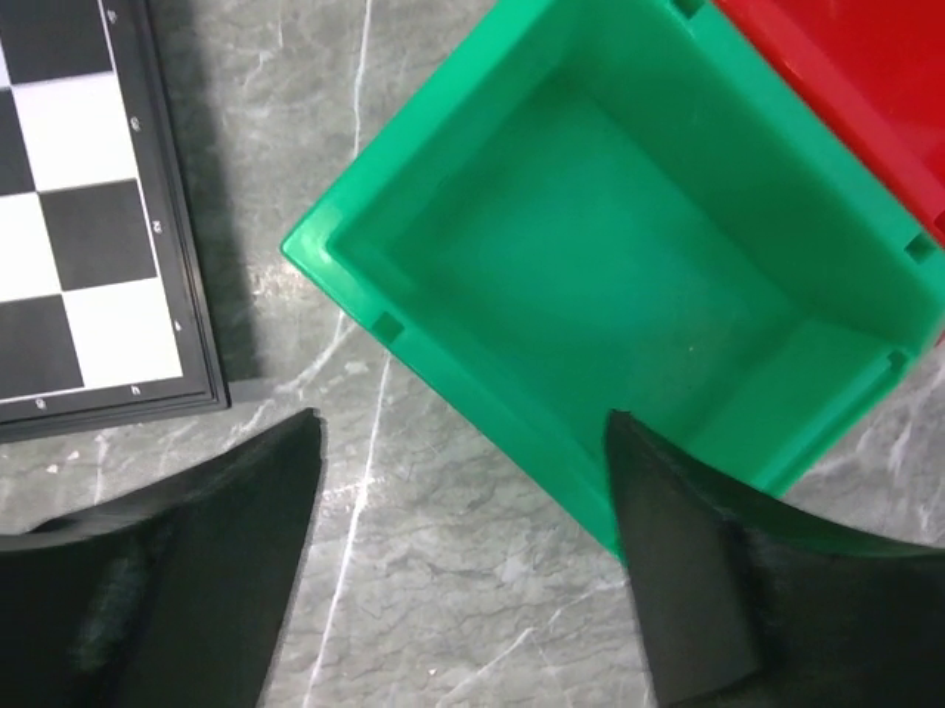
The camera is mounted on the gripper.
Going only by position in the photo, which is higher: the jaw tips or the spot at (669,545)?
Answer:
The jaw tips are higher in the photo.
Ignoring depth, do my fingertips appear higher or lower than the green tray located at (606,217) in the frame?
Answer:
In the frame, the fingertips appear lower than the green tray located at (606,217).
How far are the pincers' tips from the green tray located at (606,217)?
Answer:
That's about 11.7 cm.
